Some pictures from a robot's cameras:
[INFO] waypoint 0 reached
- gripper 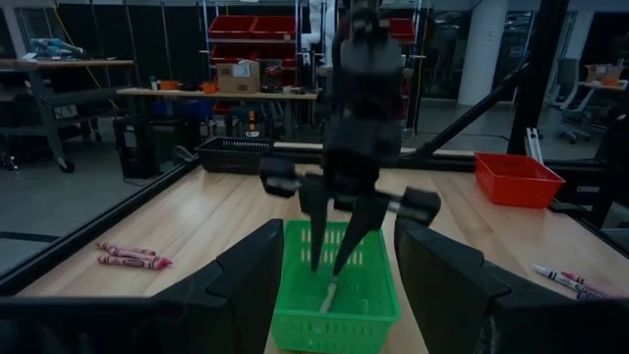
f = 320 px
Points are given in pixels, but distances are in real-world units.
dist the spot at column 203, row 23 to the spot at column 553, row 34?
roughly 3.725 meters
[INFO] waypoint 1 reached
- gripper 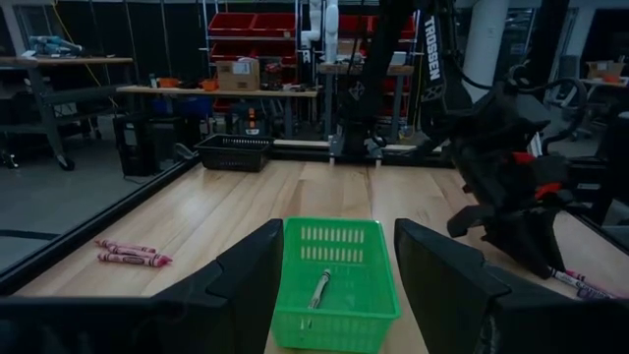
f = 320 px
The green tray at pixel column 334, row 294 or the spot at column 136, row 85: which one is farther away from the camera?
the spot at column 136, row 85
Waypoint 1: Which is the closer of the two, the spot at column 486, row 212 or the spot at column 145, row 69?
the spot at column 486, row 212
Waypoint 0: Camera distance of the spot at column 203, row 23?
roughly 3.555 meters
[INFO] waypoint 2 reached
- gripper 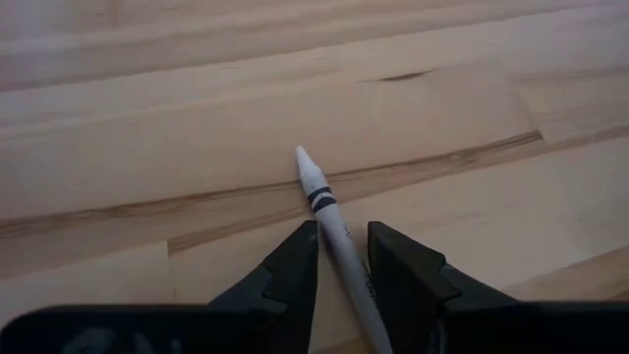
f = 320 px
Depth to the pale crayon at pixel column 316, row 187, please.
roughly 0.108 meters
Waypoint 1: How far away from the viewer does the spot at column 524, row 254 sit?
roughly 0.375 meters
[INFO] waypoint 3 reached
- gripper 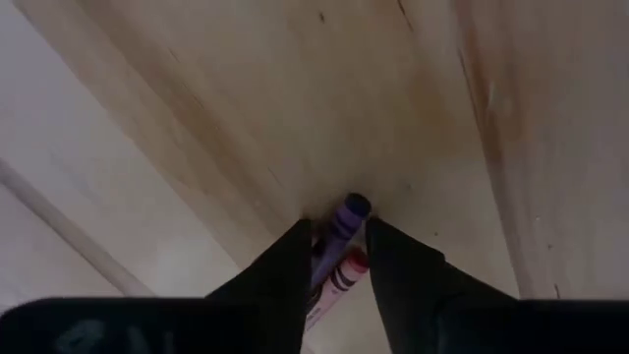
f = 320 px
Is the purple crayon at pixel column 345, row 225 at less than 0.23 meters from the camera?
yes
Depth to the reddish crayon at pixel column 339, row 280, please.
roughly 0.111 meters
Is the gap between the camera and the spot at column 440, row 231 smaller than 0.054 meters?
no
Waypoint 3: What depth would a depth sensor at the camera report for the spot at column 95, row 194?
roughly 0.103 meters
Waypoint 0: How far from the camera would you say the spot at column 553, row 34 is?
roughly 0.605 meters
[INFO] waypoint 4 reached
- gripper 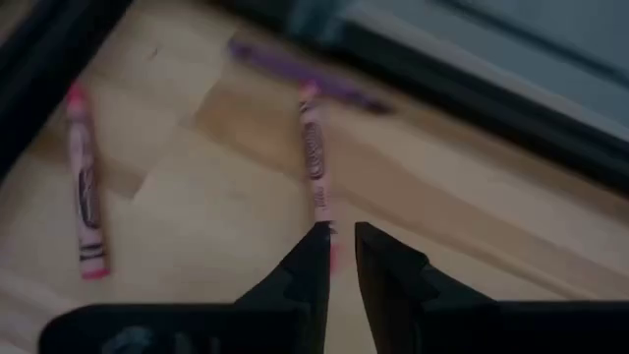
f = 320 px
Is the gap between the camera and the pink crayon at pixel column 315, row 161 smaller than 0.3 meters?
yes
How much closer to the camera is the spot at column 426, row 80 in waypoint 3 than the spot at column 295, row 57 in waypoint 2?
0.047 meters
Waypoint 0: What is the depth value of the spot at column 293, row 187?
roughly 0.323 meters
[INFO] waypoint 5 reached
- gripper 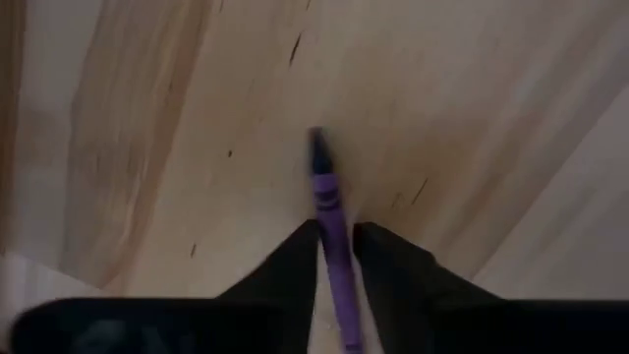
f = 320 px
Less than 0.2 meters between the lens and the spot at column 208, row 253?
yes
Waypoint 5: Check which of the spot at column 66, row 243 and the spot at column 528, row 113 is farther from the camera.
the spot at column 66, row 243
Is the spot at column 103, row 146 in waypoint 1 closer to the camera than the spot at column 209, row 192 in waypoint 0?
no
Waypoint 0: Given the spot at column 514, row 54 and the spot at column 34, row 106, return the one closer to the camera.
the spot at column 34, row 106
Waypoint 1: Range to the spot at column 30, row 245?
roughly 1.763 meters
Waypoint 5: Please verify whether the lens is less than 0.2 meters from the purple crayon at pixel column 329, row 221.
yes
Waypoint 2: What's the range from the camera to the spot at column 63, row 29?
roughly 0.116 meters
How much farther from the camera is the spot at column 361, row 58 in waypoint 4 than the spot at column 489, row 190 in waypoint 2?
0.034 meters
